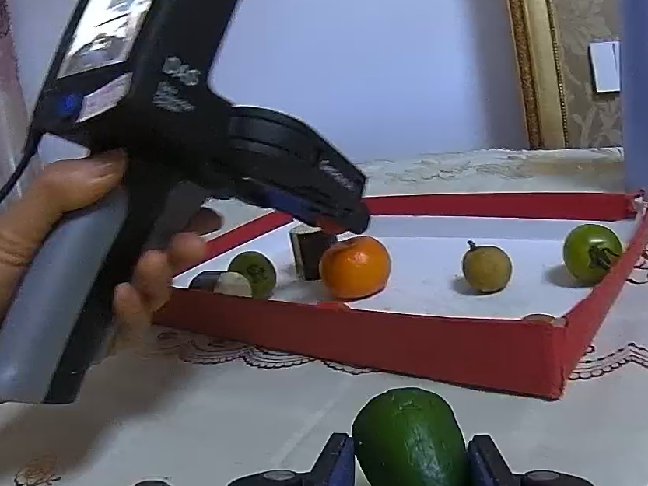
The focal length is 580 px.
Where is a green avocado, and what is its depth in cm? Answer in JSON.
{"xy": [409, 442], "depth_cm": 13.2}
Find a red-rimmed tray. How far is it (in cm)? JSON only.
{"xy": [495, 354], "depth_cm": 23.3}
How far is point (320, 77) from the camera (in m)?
1.094
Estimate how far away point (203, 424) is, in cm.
25.9
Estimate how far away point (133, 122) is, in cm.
17.7
